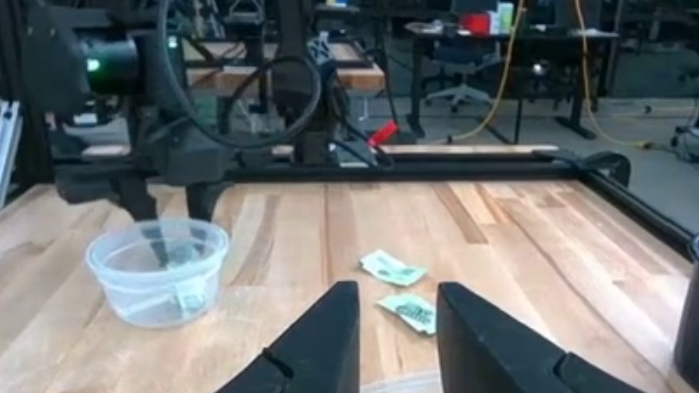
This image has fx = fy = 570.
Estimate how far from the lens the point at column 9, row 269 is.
Somewhere near 1.7 ft.

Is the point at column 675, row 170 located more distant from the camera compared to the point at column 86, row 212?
yes

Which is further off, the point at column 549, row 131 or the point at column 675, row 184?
The point at column 549, row 131 is further.

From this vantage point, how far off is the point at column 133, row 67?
Approximately 1.5 ft.

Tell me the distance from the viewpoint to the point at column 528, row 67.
Close to 11.9 ft.

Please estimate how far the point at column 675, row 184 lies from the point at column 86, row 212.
It's about 11.1 ft.

